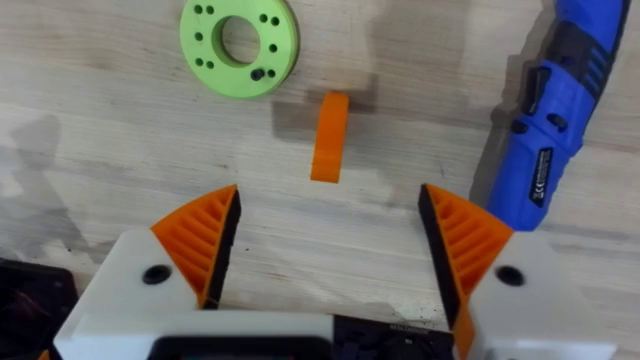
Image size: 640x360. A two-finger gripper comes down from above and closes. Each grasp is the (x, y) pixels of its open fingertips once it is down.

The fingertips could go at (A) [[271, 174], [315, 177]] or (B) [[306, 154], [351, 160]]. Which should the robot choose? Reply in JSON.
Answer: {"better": "B", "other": "finger_hits_object"}

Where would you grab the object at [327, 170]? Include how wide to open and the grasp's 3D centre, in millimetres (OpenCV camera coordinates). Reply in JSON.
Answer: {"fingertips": [[302, 135], [359, 140]], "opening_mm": 41, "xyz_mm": [4, -26, 263]}

